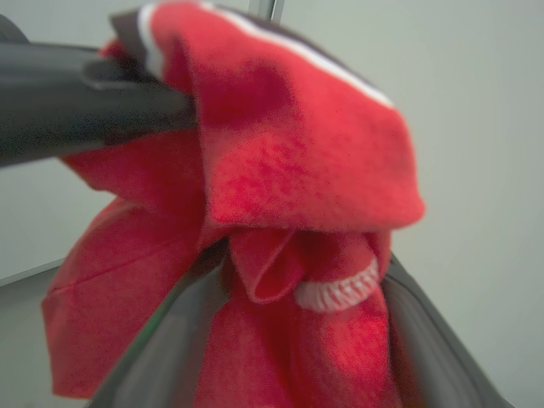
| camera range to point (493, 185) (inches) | 17.9 |
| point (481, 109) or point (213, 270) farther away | point (481, 109) |
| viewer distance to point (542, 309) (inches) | 17.5 |
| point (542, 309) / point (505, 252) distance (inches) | 4.5 |
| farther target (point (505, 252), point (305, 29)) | point (305, 29) |
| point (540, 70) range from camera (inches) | 14.8 |
